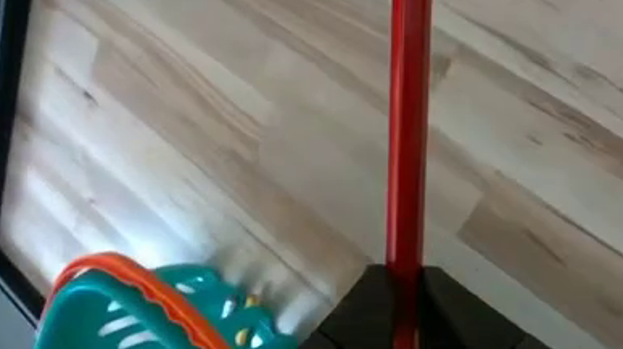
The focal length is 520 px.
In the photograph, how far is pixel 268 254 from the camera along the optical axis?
0.359 meters

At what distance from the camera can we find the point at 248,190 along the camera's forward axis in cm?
35.8

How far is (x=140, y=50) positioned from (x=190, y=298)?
18.2 cm

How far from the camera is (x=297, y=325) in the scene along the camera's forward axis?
1.161ft

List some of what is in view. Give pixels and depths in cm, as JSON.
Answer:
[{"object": "red pencil", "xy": [409, 102], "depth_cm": 9.3}]

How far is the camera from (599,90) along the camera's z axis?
0.726ft

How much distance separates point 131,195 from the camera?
1.427 feet

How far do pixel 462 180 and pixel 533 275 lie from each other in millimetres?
60

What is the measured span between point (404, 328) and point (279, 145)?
248 mm

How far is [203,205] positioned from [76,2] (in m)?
0.191

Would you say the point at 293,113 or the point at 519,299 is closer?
the point at 519,299

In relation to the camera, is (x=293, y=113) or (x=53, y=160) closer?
(x=293, y=113)

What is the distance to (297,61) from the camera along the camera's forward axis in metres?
0.316

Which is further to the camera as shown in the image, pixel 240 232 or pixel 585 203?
pixel 240 232

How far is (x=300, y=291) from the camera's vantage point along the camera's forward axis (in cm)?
34.7

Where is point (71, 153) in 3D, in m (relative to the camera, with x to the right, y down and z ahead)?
(-0.206, -0.017, 0.474)

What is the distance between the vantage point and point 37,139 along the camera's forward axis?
0.501 meters

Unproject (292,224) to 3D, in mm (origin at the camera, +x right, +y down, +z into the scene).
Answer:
(-12, 33, 341)
